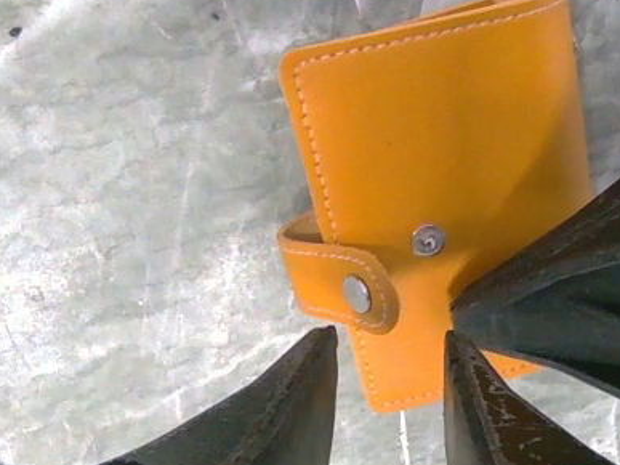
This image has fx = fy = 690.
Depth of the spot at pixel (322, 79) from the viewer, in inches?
around 6.1 inches
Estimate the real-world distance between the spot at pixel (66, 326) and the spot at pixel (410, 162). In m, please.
around 0.107 meters
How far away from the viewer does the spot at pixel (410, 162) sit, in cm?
around 16.3 centimeters
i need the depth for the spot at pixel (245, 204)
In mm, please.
around 193 millimeters
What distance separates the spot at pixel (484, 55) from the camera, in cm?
around 15.7 centimeters
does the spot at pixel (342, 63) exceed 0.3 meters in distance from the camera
no
